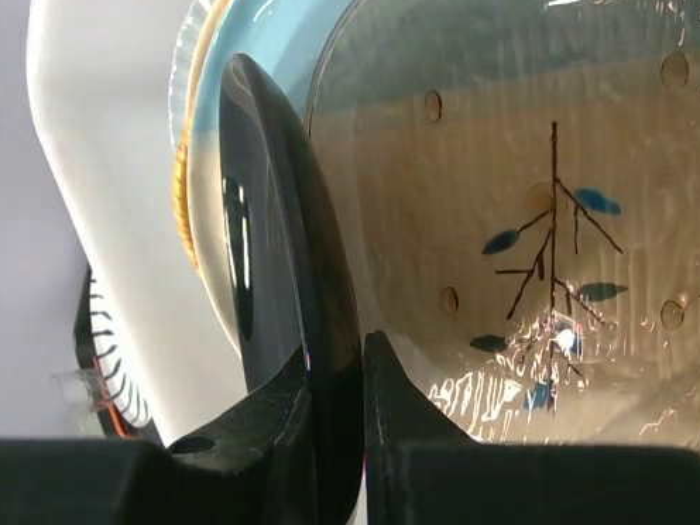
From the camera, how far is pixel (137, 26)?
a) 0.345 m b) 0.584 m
a) 0.345 m
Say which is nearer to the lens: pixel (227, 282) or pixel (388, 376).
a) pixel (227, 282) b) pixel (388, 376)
b) pixel (388, 376)
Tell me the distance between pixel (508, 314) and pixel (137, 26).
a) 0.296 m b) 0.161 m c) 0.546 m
a) 0.296 m
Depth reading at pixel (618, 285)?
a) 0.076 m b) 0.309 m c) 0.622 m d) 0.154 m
d) 0.154 m
